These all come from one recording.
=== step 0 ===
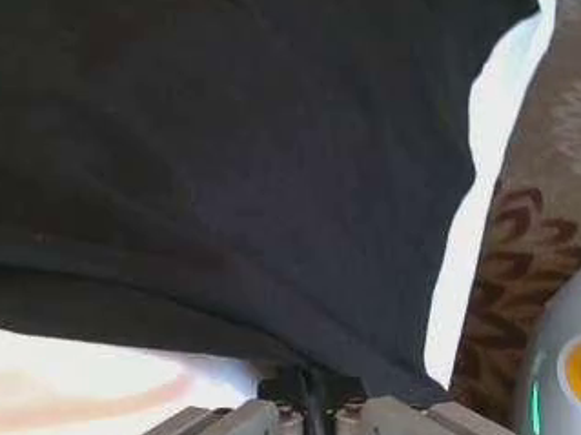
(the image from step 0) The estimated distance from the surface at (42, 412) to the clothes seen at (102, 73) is 15 centimetres.
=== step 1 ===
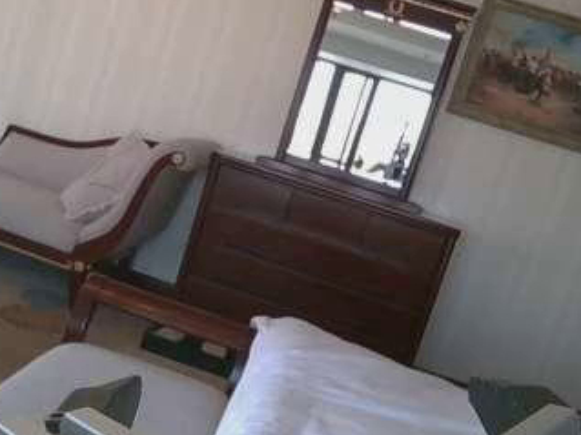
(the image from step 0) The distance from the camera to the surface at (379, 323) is 34 centimetres.
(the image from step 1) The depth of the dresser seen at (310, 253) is 327 centimetres.
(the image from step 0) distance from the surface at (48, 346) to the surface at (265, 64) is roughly 18 centimetres
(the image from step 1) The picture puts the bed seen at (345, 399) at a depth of 142 centimetres.
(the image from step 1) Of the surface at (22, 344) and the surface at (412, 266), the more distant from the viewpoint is the surface at (412, 266).
